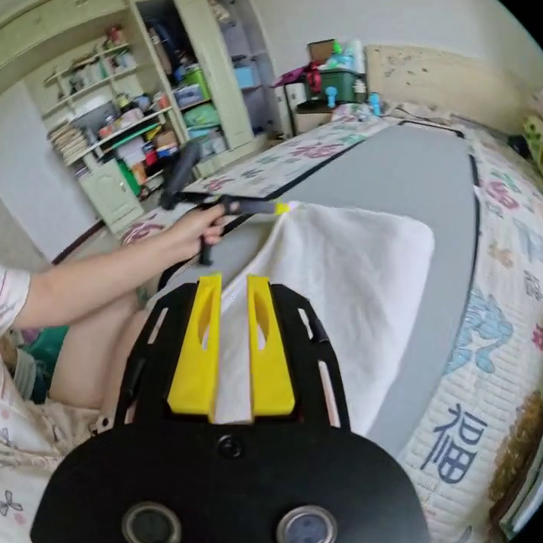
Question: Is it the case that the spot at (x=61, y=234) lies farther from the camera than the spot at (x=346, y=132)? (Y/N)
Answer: Y

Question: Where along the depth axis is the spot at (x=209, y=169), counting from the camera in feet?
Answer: 9.4 feet

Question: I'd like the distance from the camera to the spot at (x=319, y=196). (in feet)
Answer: 2.1 feet

